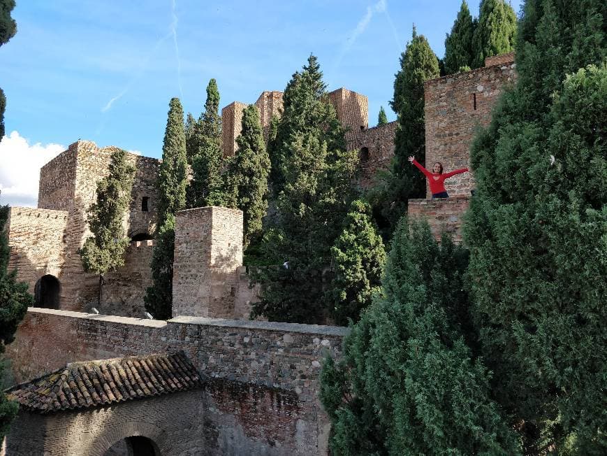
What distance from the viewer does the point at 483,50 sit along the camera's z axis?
16.9 meters

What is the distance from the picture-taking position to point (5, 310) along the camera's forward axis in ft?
20.4

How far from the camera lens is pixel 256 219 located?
18014 mm

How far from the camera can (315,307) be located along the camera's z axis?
12.9 meters

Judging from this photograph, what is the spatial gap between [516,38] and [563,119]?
1.35 meters

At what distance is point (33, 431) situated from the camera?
263 inches

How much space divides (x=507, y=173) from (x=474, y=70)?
663cm

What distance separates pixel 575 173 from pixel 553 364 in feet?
4.76

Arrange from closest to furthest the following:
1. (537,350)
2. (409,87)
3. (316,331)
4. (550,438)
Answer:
(537,350), (550,438), (316,331), (409,87)

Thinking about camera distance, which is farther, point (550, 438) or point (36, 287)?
point (36, 287)

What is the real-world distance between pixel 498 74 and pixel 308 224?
20.8 feet

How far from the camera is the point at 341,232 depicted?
13.1 metres

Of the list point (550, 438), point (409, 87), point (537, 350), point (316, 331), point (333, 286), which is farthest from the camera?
point (409, 87)

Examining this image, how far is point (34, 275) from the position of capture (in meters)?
17.3

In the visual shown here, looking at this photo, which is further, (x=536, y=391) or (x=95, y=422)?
(x=95, y=422)

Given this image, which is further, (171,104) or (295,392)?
(171,104)

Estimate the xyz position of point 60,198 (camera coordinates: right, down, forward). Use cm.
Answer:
(-1007, -123, 1929)

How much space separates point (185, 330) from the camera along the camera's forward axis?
27.4 feet

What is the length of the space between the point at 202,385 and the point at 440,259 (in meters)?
5.05

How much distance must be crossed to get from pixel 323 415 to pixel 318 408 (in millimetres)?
135

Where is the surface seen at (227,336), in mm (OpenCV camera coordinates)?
(-1274, 1805, 7796)

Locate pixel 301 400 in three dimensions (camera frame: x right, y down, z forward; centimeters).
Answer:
(-3, 252, 682)

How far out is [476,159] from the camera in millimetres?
4548
